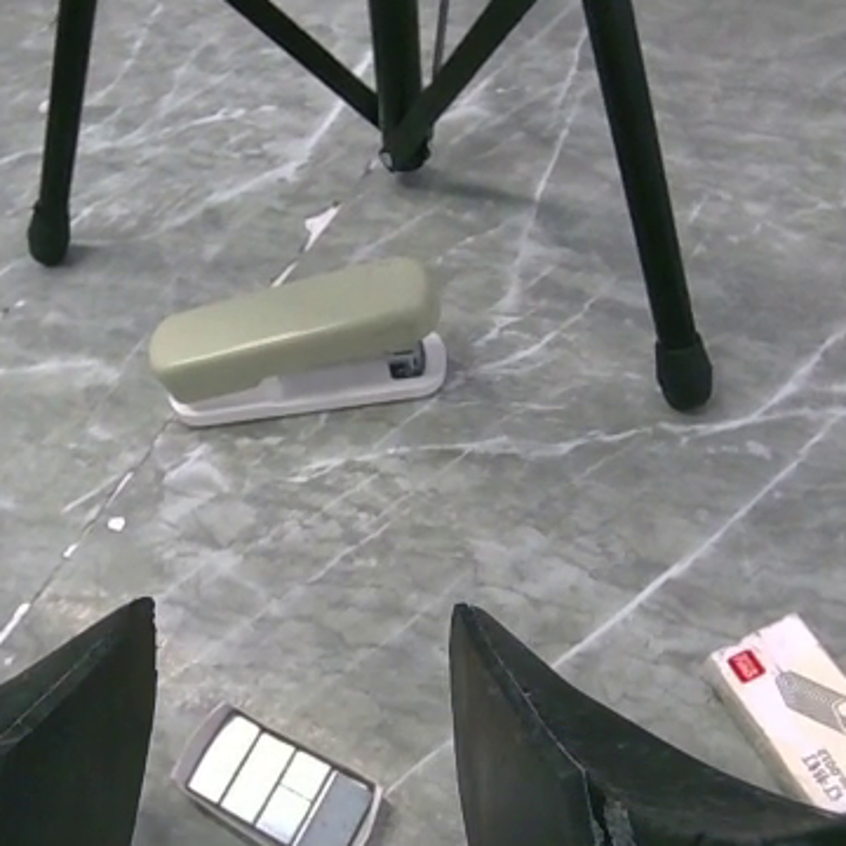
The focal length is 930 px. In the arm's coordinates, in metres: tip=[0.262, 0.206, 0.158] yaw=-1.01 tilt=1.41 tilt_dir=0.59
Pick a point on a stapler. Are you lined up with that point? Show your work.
Stapler: at (332, 341)
Going straight down, the gripper lands at: (399, 828)
Offset right in the picture ≈ -0.014 m
Offset up in the picture ≈ 0.153 m
Picture right, in the arm's axes = (cos(yaw), sin(yaw)) = (cos(-1.01), sin(-1.01)) = (0.532, -0.847)
Picture up, in the arm's axes = (-sin(yaw), cos(yaw)) = (0.847, 0.532)
Move = offset right · picture right + offset up · picture up = -0.014 · (0.532, -0.847) + 0.153 · (0.847, 0.532) = (0.122, 0.093) m
Goal = tip + move = (0.262, 0.206) + (0.122, 0.093) = (0.384, 0.299) m
Length of the move = √(0.122² + 0.093²) = 0.153 m
Lined up (within 0.02 m)? 0.153 ≥ 0.02, so no
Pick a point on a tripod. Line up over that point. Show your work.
Tripod: at (400, 106)
Going straight down, the gripper lands at: (399, 828)
Offset right in the picture ≈ 0.014 m
Offset up in the picture ≈ 0.271 m
Picture right, in the arm's axes = (cos(yaw), sin(yaw)) = (cos(-1.01), sin(-1.01)) = (0.532, -0.847)
Picture up, in the arm's axes = (-sin(yaw), cos(yaw)) = (0.847, 0.532)
Move = offset right · picture right + offset up · picture up = 0.014 · (0.532, -0.847) + 0.271 · (0.847, 0.532) = (0.237, 0.132) m
Goal = tip + move = (0.262, 0.206) + (0.237, 0.132) = (0.499, 0.338) m
Length of the move = √(0.237² + 0.132²) = 0.271 m
Lined up to begin with (within 0.02 m)? 0.271 ≥ 0.02, so no
